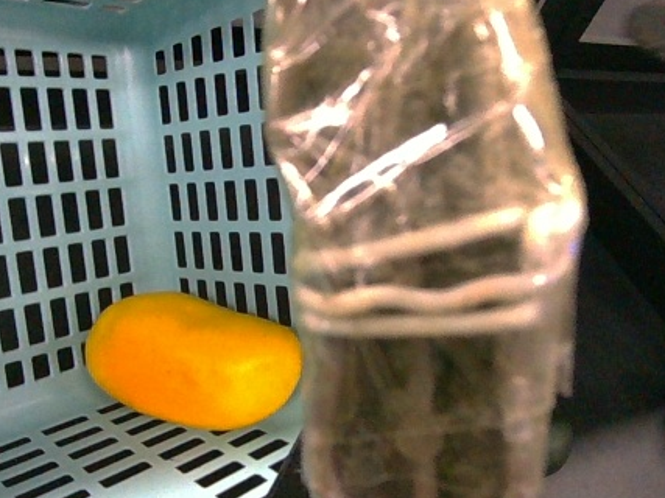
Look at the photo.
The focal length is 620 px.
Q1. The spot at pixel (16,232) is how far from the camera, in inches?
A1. Approximately 11.7 in.

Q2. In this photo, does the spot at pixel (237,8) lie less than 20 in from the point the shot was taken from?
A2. Yes.

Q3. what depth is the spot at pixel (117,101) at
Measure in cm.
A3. Approximately 32.0 cm.

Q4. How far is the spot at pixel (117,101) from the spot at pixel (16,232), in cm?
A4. Approximately 8.4 cm.

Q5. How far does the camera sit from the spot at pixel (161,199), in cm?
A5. Approximately 33.5 cm.

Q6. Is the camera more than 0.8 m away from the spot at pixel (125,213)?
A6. No.

